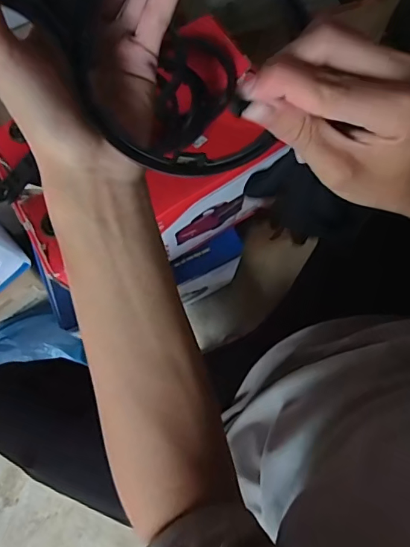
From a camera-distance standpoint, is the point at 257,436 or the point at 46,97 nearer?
the point at 46,97

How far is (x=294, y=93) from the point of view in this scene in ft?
0.678

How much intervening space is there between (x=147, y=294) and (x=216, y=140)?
39.1 centimetres

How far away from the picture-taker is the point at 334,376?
17.93 inches

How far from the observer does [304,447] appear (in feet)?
1.391

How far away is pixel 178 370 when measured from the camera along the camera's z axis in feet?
0.915

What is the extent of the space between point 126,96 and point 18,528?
3.456 feet

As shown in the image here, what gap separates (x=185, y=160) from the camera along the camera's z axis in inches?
9.50

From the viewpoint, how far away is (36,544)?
101.8cm

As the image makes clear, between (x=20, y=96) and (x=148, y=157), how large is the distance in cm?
7.3

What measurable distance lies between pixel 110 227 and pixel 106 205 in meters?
0.013

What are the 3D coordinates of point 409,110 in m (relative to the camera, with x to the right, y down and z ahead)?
(0.093, -0.078, 0.209)

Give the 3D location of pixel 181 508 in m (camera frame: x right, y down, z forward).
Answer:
(-0.016, 0.129, 0.281)

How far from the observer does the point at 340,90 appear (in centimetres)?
20.6

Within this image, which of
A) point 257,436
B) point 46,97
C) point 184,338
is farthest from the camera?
point 257,436

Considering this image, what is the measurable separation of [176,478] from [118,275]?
0.399 ft

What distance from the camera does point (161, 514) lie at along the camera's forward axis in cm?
28.1

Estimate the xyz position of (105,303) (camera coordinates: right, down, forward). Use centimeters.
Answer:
(-6.0, 1.4, 26.5)

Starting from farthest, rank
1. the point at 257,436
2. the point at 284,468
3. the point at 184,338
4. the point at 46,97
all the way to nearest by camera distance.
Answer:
the point at 257,436 > the point at 284,468 > the point at 184,338 > the point at 46,97

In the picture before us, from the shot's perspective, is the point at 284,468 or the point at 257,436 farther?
the point at 257,436

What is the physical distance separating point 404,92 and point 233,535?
24.2 centimetres

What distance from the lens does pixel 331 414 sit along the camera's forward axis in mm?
428

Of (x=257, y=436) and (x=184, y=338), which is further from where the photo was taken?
(x=257, y=436)
